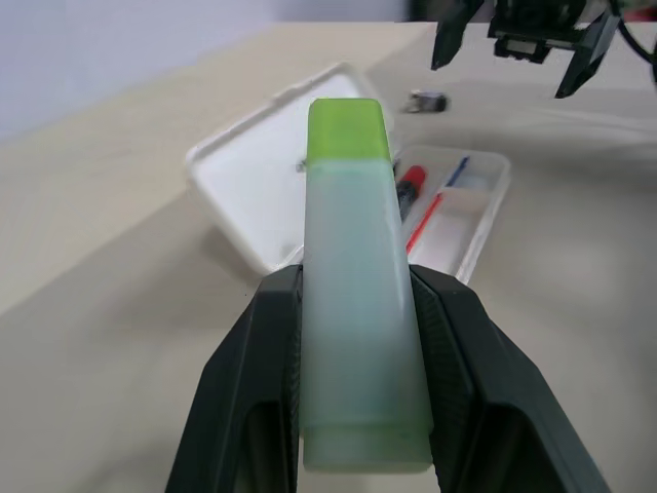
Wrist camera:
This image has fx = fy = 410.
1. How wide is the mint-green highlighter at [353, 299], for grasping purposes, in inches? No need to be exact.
1 in
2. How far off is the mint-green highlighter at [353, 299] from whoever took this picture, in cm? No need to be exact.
8 cm
